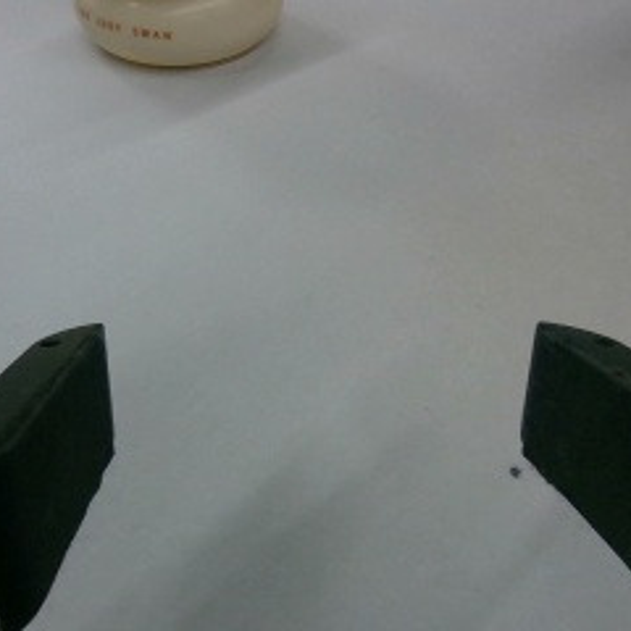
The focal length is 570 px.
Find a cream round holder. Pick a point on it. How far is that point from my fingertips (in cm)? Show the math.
Where the fingertips would meet: pixel (319, 353), depth ≈ 11.4 cm
Cream round holder: pixel (153, 32), depth ≈ 25.4 cm
Ahead = object depth − fingertip depth = 25.4 − 11.4 = 14.0 cm
Right of the fingertips ≈ -6.2 cm
Down from the fingertips ≈ -13.4 cm
Straight-line distance = √(ahead² + right² + down²) = √(14.0² + (-6.2)² + (-13.4)²) = 20.3 cm
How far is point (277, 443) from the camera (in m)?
0.155
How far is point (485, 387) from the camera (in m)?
0.166
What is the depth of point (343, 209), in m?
0.216
